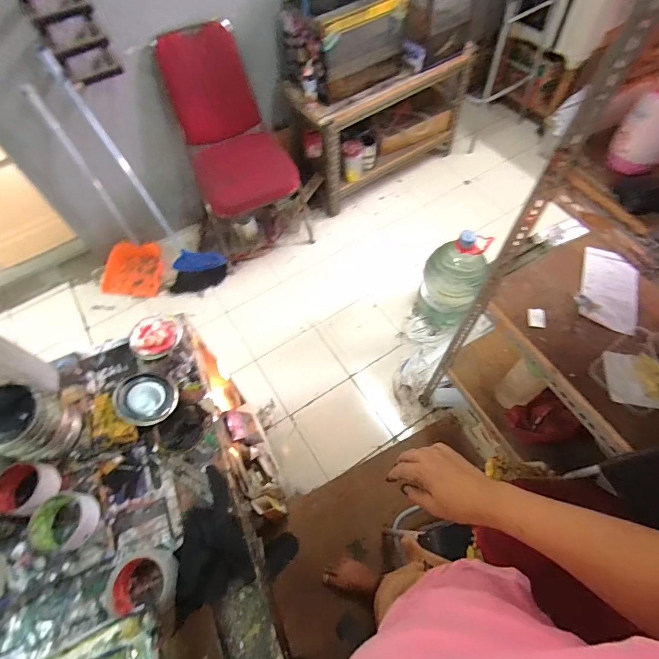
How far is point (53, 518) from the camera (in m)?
0.59
